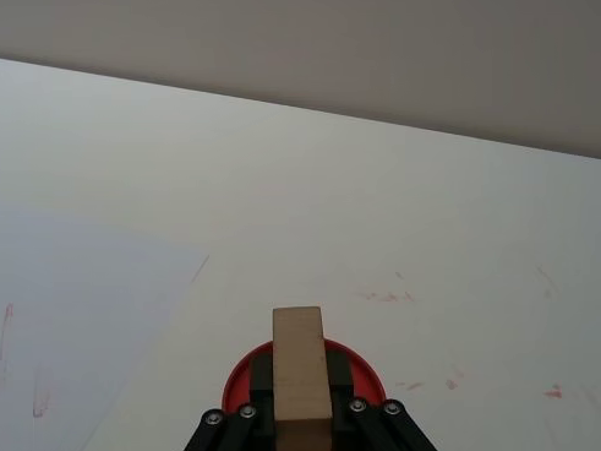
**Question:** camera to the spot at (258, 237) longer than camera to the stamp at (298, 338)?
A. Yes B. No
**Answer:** A. Yes

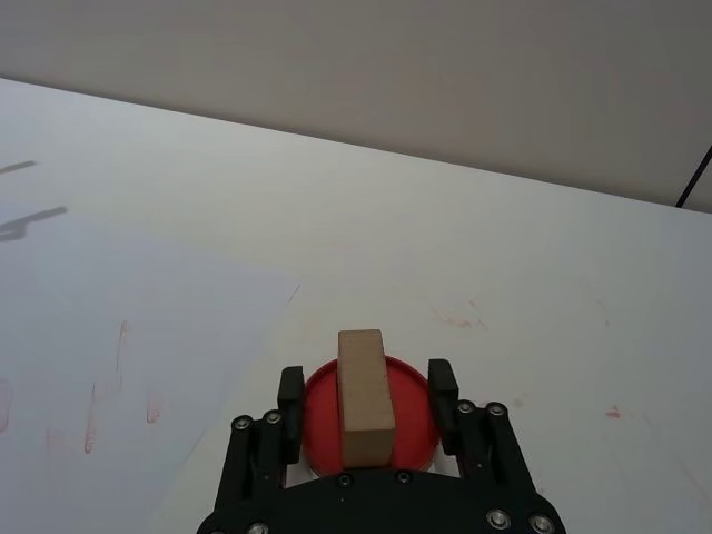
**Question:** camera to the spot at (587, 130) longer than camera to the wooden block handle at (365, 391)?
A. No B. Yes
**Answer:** B. Yes

